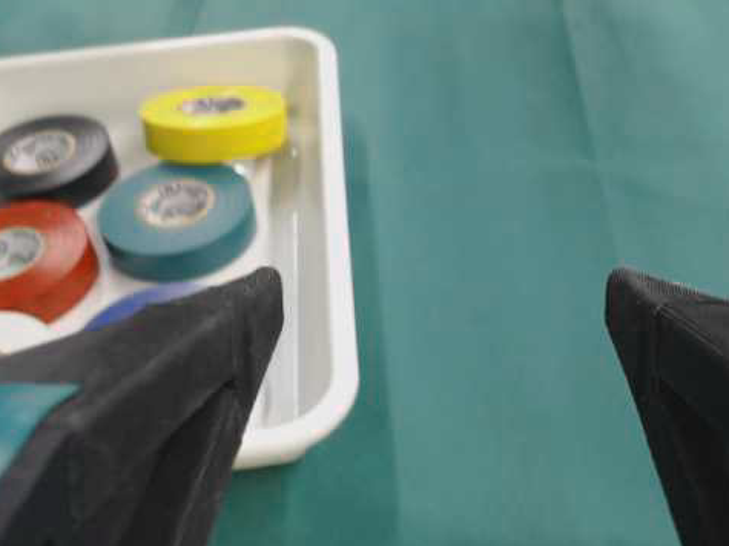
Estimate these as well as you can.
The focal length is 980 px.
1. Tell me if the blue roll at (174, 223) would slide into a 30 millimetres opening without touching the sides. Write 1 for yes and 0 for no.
0
